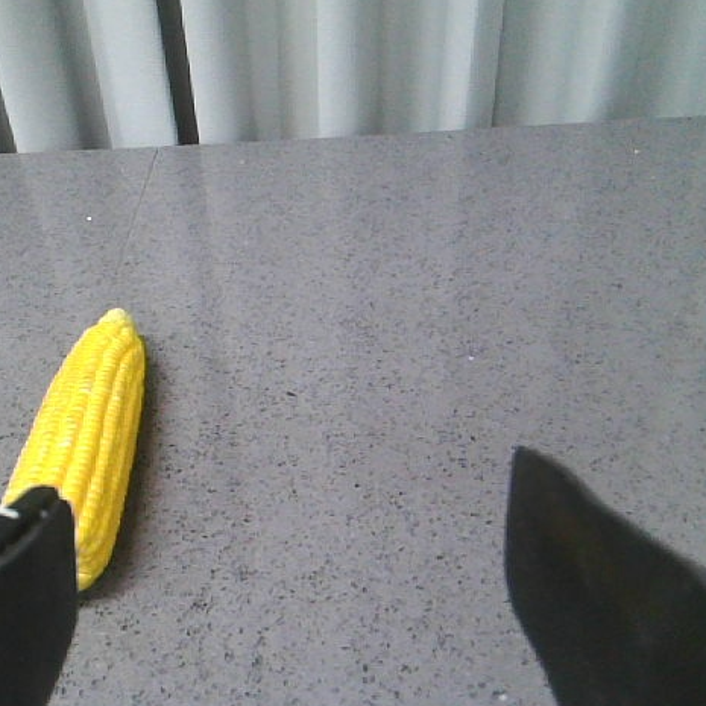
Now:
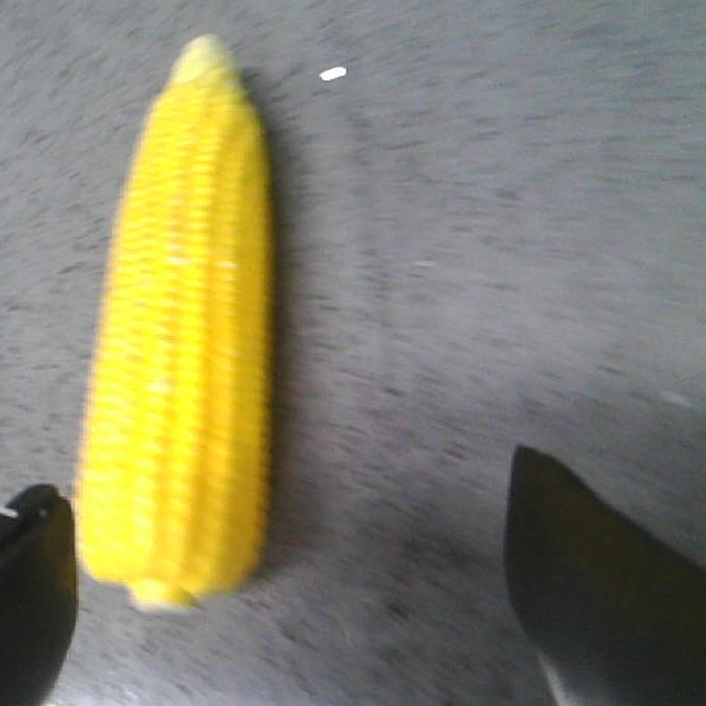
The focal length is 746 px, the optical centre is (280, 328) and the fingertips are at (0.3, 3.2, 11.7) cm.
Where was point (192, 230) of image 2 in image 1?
[97, 379]
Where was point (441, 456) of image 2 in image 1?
[237, 522]
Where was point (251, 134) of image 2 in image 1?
[140, 349]
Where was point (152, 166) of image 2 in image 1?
[77, 353]
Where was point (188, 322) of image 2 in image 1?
[87, 418]
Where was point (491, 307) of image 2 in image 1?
[276, 447]
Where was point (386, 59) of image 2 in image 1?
[227, 332]
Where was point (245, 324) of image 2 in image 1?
[122, 430]
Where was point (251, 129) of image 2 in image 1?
[141, 347]
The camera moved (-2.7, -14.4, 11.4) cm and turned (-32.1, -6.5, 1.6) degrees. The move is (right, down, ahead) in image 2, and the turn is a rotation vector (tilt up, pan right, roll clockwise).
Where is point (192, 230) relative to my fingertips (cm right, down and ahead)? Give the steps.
Match in image 1: (97, 379)
Lens distortion: small
Corrected for the turn = (97, 379) rotated by (32.1, 6.5, -1.6) degrees = (165, -63)
Disparity in y = -63 - 230 = -293 px
Pixels from centre = -63 - 328 = -391 px
Depth = (focal length × move down - pixels from centre × move ahead) / disparity = (746 × (-14.4) - (-391) × 11.4) / (-293) = (-10742.4 - (-4457.4)) / (-293) = -6285 / (-293) = 21.5 cm
Right of the camera = (x - centre x) × depth / focal length = (192 - 280) × 21.5 / 746 = -2.5 cm
Down from the camera = (y - centre y) × depth / focal length = (230 - 328) × 21.5 / 746 = -2.8 cm
From the fingertips = (right, down, depth) - fingertips = (-2.5, -2.8, 21.5) - (0.3, 3.2, 11.7) = (-2.8, -6.0, 9.8) cm
Between the fingers? no
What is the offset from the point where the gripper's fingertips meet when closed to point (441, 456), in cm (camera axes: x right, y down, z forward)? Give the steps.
Match in image 1: (237, 522)
Lens distortion: small
Corrected for the turn = (237, 522) rotated by (32.1, 6.5, -1.6) degrees = (323, 92)
Disparity in y = 92 - 456 = -364 px
Pixels from centre = 92 - 328 = -236 px
Depth = (focal length × move down - pixels from centre × move ahead) / disparity = (746 × (-14.4) - (-236) × 11.4) / (-364) = (-10742.4 - (-2690.4)) / (-364) = -8052 / (-364) = 22.1 cm
Right of the camera = (x - centre x) × depth / focal length = (441 - 280) × 22.1 / 746 = 4.8 cm
Down from the camera = (y - centre y) × depth / focal length = (456 - 328) × 22.1 / 746 = 3.8 cm
From the fingertips = (right, down, depth) - fingertips = (4.8, 3.8, 22.1) - (0.3, 3.2, 11.7) = (4.5, 0.6, 10.4) cm
Between the fingers? no
